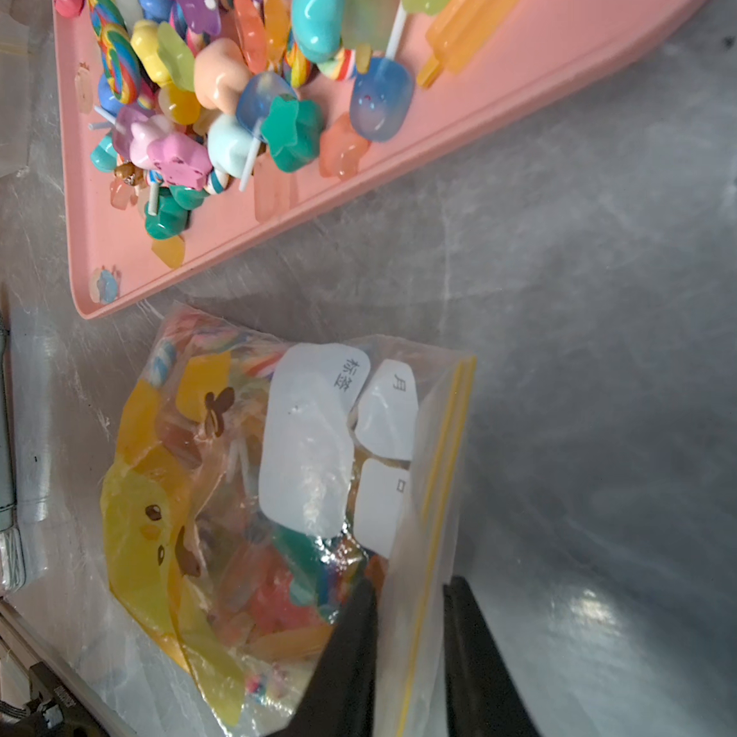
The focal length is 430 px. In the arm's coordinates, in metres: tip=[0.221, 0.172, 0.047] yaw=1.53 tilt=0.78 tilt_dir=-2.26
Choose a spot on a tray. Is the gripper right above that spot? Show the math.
Tray: pixel (575, 32)
Spot straight below the gripper: (493, 541)
Offset right in the picture ≈ 0.023 m
Offset up in the picture ≈ 0.123 m
Picture right, in the arm's axes = (cos(yaw), sin(yaw)) = (cos(1.53), sin(1.53)) = (0.041, 0.999)
Picture up, in the arm's axes = (-sin(yaw), cos(yaw)) = (-0.999, 0.041)
Move = offset right * picture right + offset up * picture up = 0.023 * (0.041, 0.999) + 0.123 * (-0.999, 0.041) = (-0.122, 0.028) m
Goal = tip + move = (0.221, 0.172) + (-0.122, 0.028) = (0.099, 0.200) m
Length of the move = sqrt((-0.122)^2 + 0.028^2) = 0.125 m
Lined up (within 0.02 m)? 0.125 >= 0.02, so no
